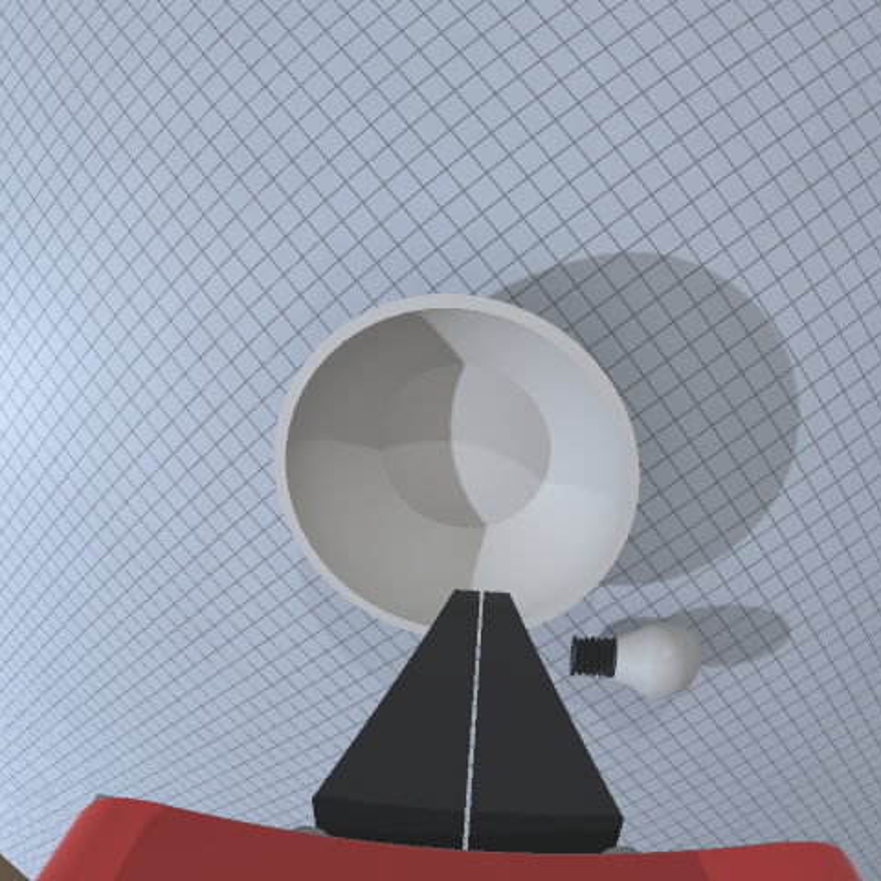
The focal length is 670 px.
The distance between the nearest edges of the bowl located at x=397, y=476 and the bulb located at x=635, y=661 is 2.9cm.
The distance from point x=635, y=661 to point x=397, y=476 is 11.5cm.
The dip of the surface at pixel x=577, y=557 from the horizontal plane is 63°.
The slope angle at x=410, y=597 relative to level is 66°.
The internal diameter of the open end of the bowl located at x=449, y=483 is 11.1cm.
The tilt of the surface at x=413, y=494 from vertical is 89°.
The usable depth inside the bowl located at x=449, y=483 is 3.4cm.
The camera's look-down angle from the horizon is 69°.
